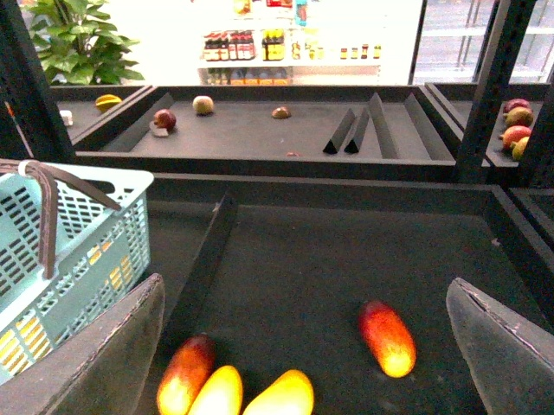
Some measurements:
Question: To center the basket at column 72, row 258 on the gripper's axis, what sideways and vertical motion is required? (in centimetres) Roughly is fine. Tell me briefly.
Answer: You'd move 26cm to the left and 19cm down.

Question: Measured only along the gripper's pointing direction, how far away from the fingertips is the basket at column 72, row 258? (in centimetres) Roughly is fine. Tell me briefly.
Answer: The basket at column 72, row 258 is 25cm ahead.

